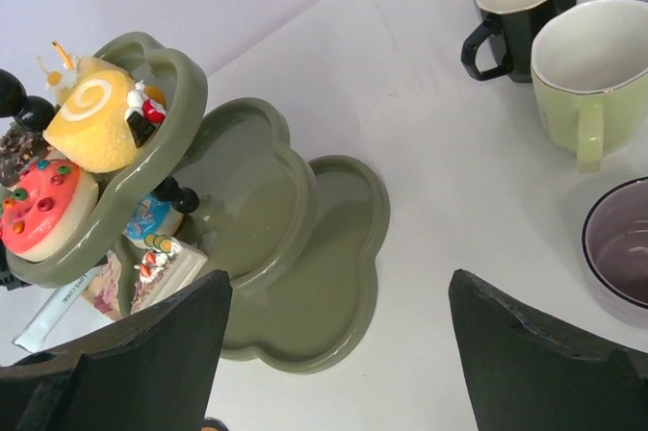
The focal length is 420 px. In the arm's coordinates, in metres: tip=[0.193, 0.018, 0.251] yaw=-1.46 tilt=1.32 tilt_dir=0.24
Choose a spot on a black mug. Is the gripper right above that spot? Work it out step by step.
Black mug: pixel (515, 18)
Going straight down, the gripper lands at: (472, 349)
Gap right in the picture ≈ 0.082 m
Gap up in the picture ≈ 0.248 m
Picture right, in the arm's axes = (cos(yaw), sin(yaw)) = (cos(-1.46), sin(-1.46)) = (0.111, -0.994)
Picture up, in the arm's axes = (-sin(yaw), cos(yaw)) = (0.994, 0.111)
Move = gap right * picture right + gap up * picture up = 0.082 * (0.111, -0.994) + 0.248 * (0.994, 0.111) = (0.256, -0.054) m
Target = tip + move = (0.193, 0.018) + (0.256, -0.054) = (0.449, -0.036) m
Length of the move = sqrt(0.256^2 + (-0.054)^2) = 0.262 m
Lined up (within 0.02 m)? 0.262 >= 0.02, so no
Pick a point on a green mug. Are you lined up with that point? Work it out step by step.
Green mug: pixel (600, 45)
Going straight down, the gripper lands at: (472, 349)
Gap right in the picture ≈ 0.136 m
Gap up in the picture ≈ 0.210 m
Picture right, in the arm's axes = (cos(yaw), sin(yaw)) = (cos(-1.46), sin(-1.46)) = (0.111, -0.994)
Picture up, in the arm's axes = (-sin(yaw), cos(yaw)) = (0.994, 0.111)
Move = gap right * picture right + gap up * picture up = 0.136 * (0.111, -0.994) + 0.210 * (0.994, 0.111) = (0.224, -0.112) m
Target = tip + move = (0.193, 0.018) + (0.224, -0.112) = (0.417, -0.094) m
Length of the move = sqrt(0.224^2 + (-0.112)^2) = 0.250 m
Lined up (within 0.02 m)? 0.250 >= 0.02, so no
